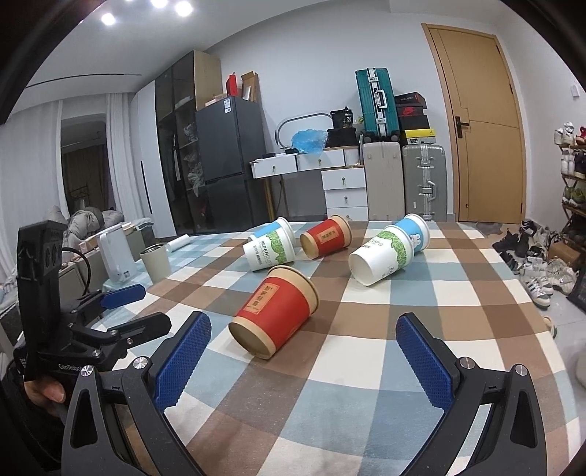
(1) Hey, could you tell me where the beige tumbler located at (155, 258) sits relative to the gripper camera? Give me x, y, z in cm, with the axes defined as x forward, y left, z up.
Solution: (54.5, 42.3, -1.6)
